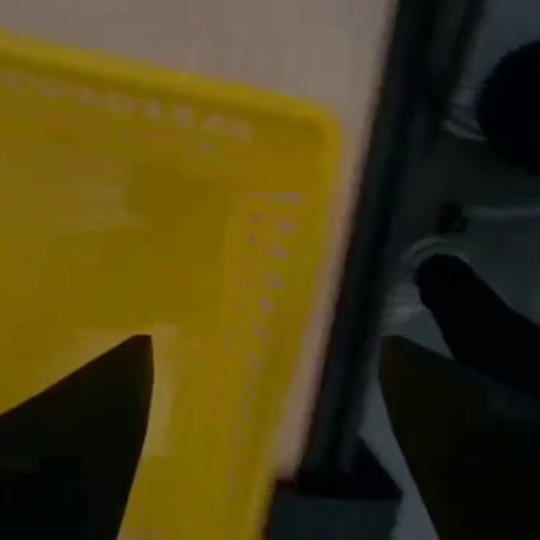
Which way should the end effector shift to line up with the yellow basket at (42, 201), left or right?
Left
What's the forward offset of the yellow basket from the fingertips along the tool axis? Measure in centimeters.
6 centimetres
